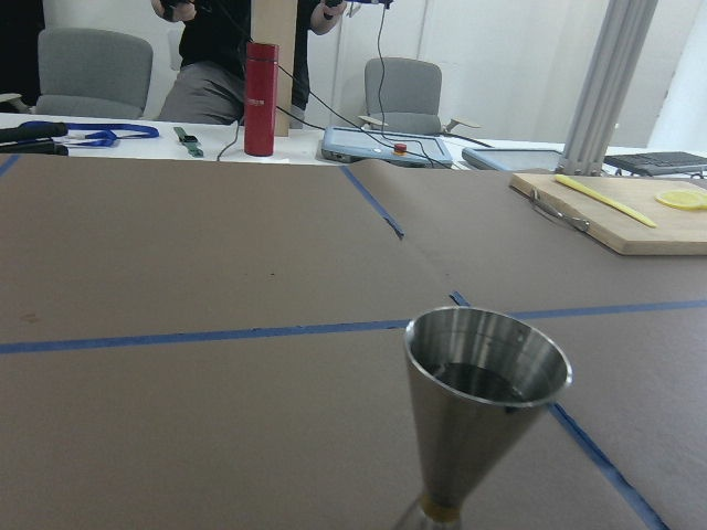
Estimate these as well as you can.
Looking through the camera, the point at (498, 329) is about 162 millimetres away.
Taking depth into account, the point at (319, 133) and the point at (90, 460) are 1231 millimetres apart.
Comparing how far the point at (90, 460) and the point at (362, 212) are from the camera, the farther is the point at (362, 212).
The camera is separated from the point at (408, 173) by 733 millimetres.
The range from the camera to the point at (207, 98) is 1547 millimetres.
